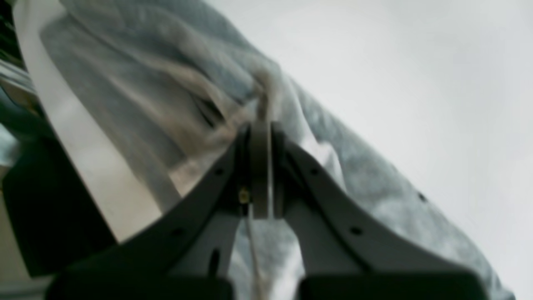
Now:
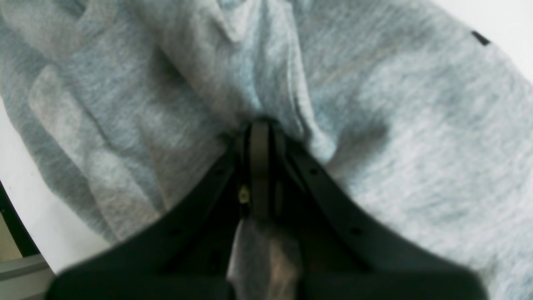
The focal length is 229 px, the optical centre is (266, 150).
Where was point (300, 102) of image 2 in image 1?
moved
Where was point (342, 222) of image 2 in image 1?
on the gripper
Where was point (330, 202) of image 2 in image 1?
on the gripper
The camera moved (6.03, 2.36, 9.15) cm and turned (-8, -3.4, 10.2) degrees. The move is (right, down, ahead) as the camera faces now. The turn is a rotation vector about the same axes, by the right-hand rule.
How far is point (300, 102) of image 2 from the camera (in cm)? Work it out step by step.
In image 1: it moved, so can't triangulate
Depth by eye ~ 9.9 cm
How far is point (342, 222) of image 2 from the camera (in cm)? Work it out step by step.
In image 1: it moves with the camera, so can't triangulate
Depth by eye ~ 6.0 cm
